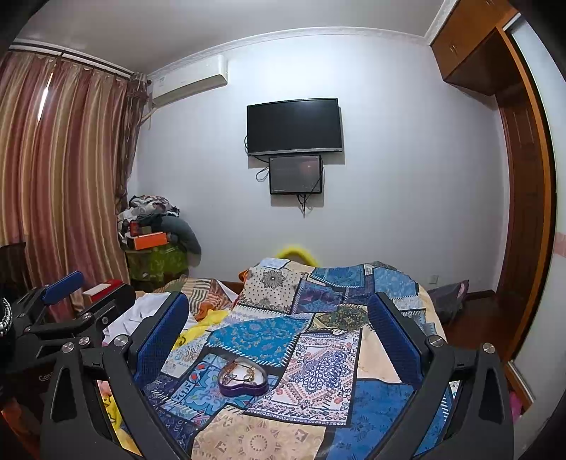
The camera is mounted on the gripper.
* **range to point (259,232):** 180 cm.
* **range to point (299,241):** 174 cm.
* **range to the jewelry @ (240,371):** 40 cm.
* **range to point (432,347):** 6 cm.
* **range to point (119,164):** 172 cm.
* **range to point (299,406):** 28 cm.
